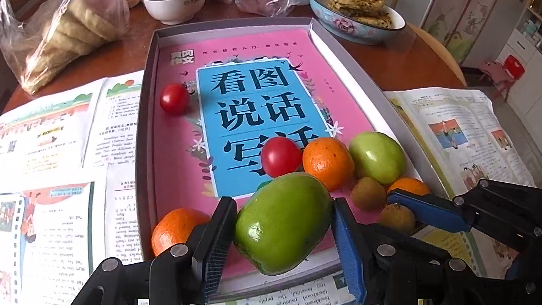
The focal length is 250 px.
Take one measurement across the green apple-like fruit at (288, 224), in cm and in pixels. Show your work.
True span: about 3.5 cm
Edge pixels: (254, 193), (314, 248)
Span in pixels = sqrt((314 - 254)^2 + (248 - 193)^2) = 81 px
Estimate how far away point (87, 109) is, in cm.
21.8
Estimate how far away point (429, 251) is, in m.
0.102
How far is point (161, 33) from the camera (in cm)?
26.6
